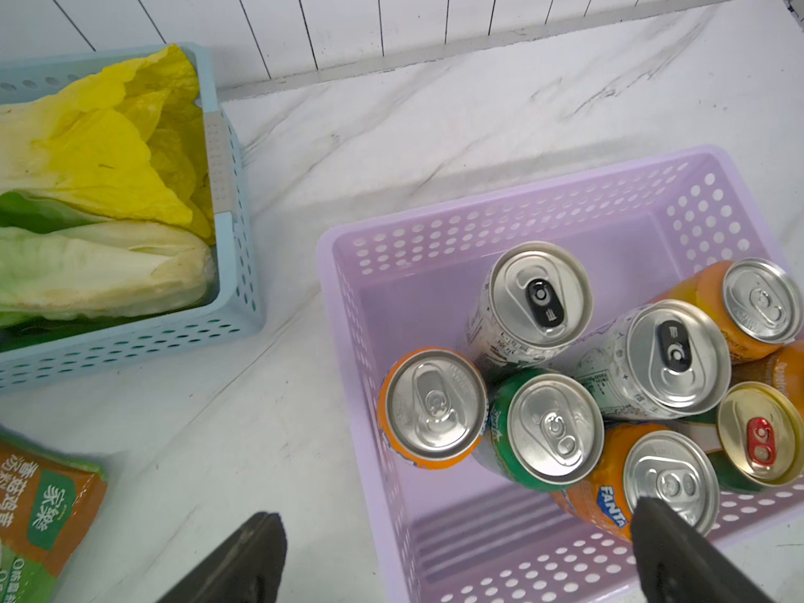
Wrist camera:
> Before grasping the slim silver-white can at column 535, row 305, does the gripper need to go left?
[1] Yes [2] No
2
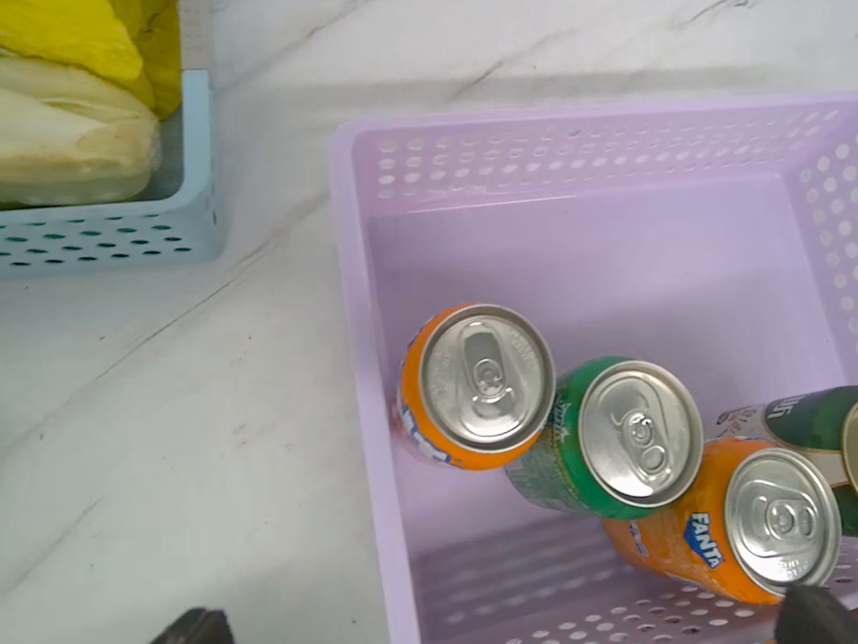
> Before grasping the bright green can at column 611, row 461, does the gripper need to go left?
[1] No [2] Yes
1
